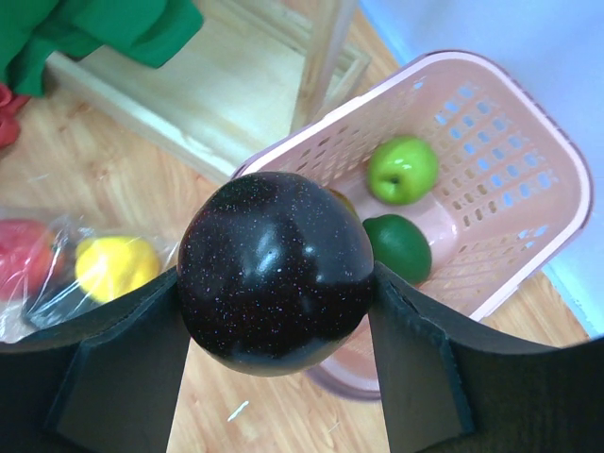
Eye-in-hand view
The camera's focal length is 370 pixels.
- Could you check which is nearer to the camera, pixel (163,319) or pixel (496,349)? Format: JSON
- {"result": "pixel (496,349)"}
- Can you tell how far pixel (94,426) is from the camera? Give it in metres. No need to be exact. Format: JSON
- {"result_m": 0.07}
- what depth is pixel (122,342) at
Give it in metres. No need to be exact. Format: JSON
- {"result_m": 0.08}
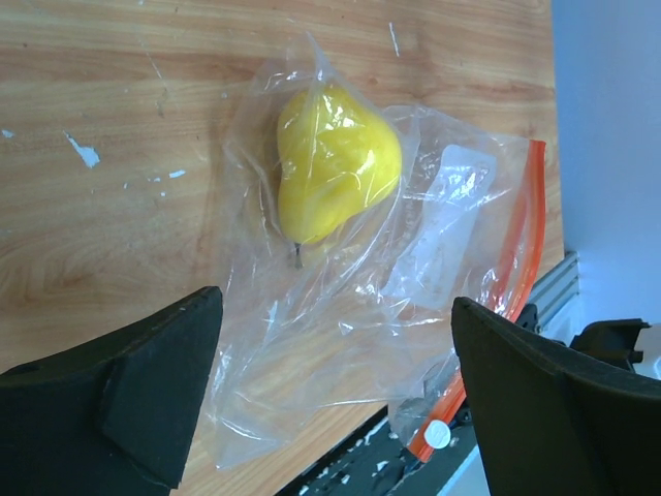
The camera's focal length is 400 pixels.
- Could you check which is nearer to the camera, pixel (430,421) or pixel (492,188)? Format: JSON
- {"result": "pixel (430,421)"}
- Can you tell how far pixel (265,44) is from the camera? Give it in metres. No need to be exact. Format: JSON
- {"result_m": 0.25}
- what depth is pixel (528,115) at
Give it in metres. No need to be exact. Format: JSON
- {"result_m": 0.52}
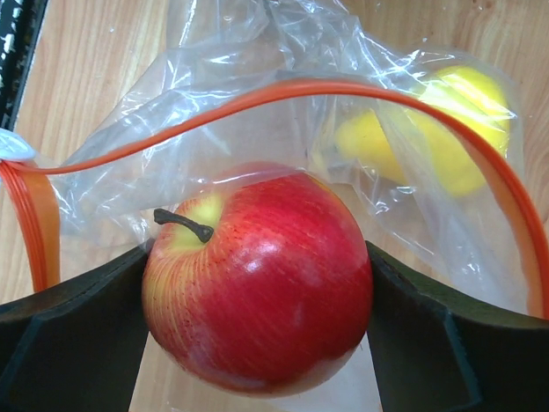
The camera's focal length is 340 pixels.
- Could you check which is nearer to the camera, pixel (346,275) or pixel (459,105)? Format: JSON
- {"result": "pixel (346,275)"}
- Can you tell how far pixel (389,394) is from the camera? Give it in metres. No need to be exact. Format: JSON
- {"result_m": 0.11}
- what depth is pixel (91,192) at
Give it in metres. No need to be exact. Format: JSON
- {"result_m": 0.20}
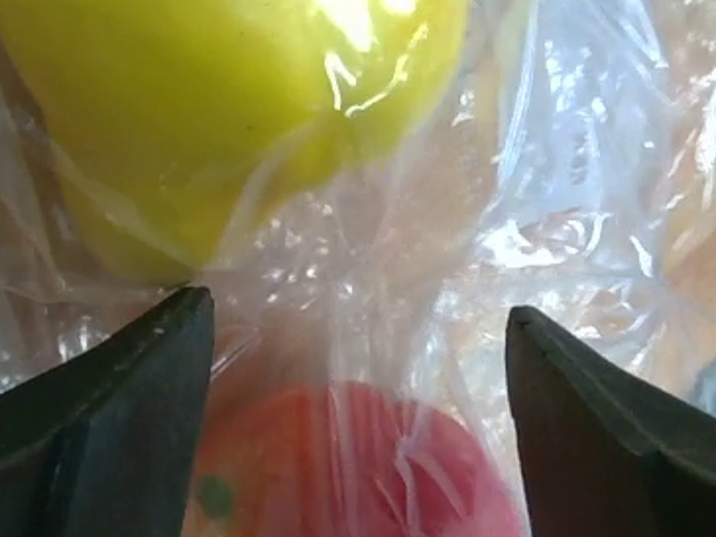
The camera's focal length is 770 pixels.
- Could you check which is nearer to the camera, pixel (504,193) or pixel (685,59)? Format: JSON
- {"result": "pixel (504,193)"}
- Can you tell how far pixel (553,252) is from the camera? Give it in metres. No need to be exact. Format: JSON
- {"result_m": 0.26}
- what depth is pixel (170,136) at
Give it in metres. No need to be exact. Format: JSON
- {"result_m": 0.10}
